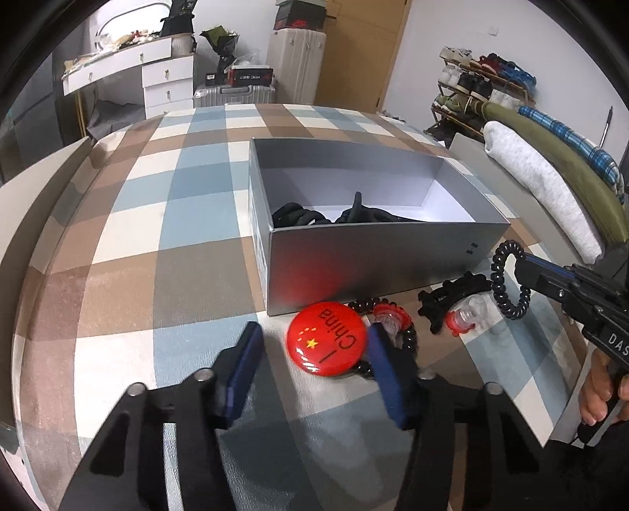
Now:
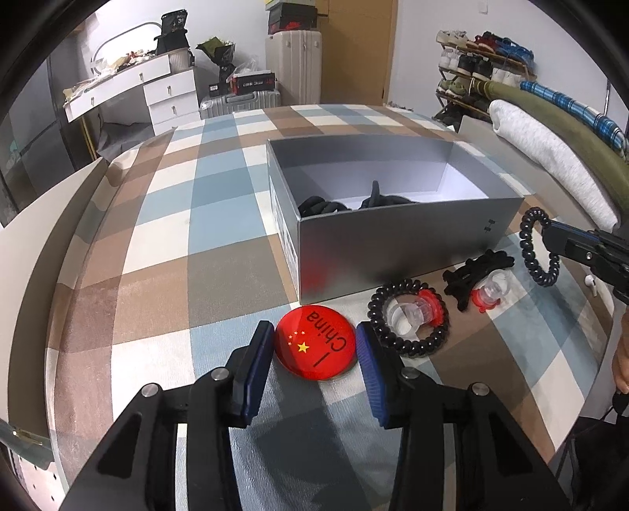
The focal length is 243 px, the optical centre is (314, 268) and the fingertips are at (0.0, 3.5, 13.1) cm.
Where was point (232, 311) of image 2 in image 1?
[197, 314]
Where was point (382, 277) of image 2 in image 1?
[354, 293]
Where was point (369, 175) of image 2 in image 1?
[353, 185]
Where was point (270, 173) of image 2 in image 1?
[250, 173]
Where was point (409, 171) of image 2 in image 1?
[394, 184]
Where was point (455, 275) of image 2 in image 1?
[430, 296]
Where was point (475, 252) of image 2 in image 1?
[453, 273]
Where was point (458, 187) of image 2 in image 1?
[443, 205]
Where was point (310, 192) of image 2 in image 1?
[289, 197]
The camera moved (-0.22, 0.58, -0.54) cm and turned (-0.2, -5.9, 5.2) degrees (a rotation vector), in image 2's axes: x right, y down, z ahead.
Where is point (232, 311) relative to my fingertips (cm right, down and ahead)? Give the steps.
Same point in image 1: (197, 314)
Lens distortion: small
With the camera's turn undone = (197, 314) rotated by (0.2, 5.9, -5.2) degrees = (231, 320)
Shift in y = 320 - 311 = 9 px, too small to triangulate
Depth ≈ 13.8 cm
Right of the camera ≈ -4.9 cm
Down from the camera ≈ 2.5 cm
From the fingertips = (right, down, depth) - fingertips = (-4.9, 2.5, 13.8) - (0.0, 3.5, 13.1) = (-4.9, -1.0, 0.7) cm
Would the fingertips close on that exact spot? maybe
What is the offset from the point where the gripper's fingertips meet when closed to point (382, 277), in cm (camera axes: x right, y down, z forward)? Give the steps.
Same point in image 1: (354, 293)
Lens distortion: small
With the camera's turn undone = (354, 293) rotated by (0.2, 5.9, -5.2) degrees = (382, 288)
Shift in y = 288 - 277 = 11 px
Pixels from centre = 288 - 268 = 20 px
Depth = (focal length × move down - pixels from centre × move ahead) / shift = (243 × 0.58 - 20 × (-0.54)) / 11 = (140.94 - (-10.8)) / 11 = 151.74 / 11 = 13.8 cm
Right of the camera = (x - centre x) × depth / focal length = (382 - 314) × 13.8 / 243 = 3.9 cm
Down from the camera = (y - centre y) × depth / focal length = (277 - 268) × 13.8 / 243 = 0.5 cm
From the fingertips = (right, down, depth) - fingertips = (3.9, 0.5, 13.8) - (0.0, 3.5, 13.1) = (3.9, -3.0, 0.7) cm
Would the fingertips close on that exact spot? no
